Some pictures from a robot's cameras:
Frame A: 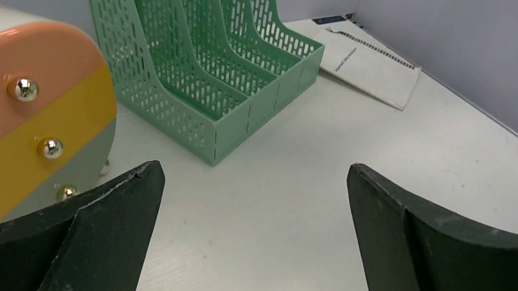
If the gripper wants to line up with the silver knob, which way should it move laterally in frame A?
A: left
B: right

A

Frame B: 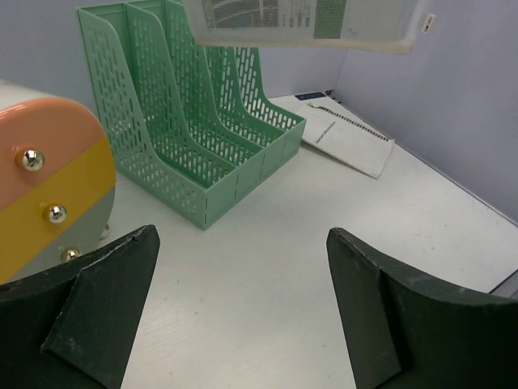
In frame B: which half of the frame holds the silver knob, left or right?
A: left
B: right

A

